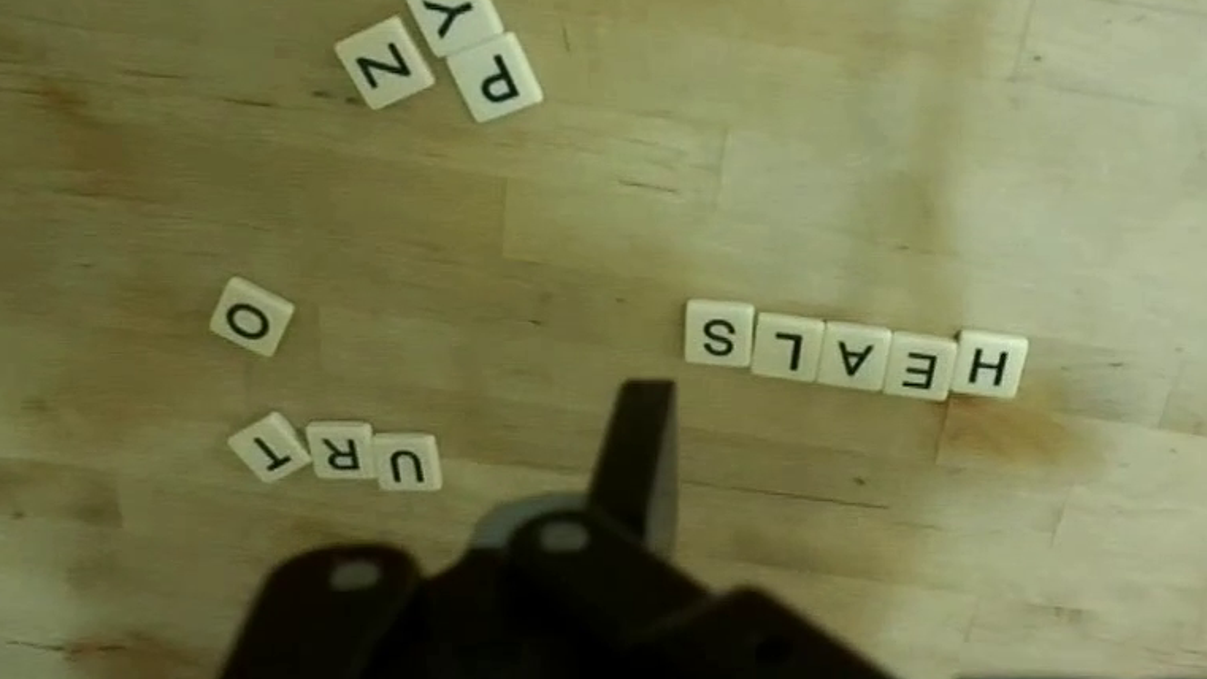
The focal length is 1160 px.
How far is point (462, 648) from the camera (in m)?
0.11
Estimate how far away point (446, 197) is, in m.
0.31
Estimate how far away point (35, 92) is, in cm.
30.2
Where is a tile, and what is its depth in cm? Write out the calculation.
Location: (386, 67)
Edges: (365, 28), (402, 97)
Span in the image = √((402 − 365)² + (97 − 28)²) = 78 px
Physical span ≈ 1.8 cm
Distance = focal length × physical span ÷ span in the image = 1160 × 1.8 ÷ 78 = 26.8 cm
